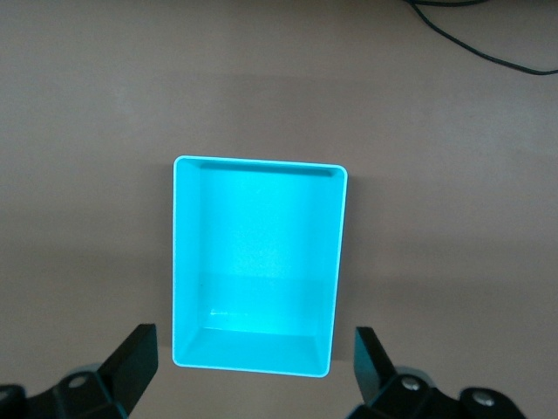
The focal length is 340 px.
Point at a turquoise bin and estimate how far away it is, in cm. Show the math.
Pixel: (258, 223)
Edge pixels: (247, 370), (261, 160)
Span in the image = sqrt((261 - 247)^2 + (370 - 160)^2) = 210 px
Real span: about 32.9 cm
Depth = focal length * real span / span in the image = 340 * 32.9 / 210 = 53.3 cm
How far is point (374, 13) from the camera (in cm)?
52.0
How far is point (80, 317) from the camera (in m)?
0.617
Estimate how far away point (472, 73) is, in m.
0.527
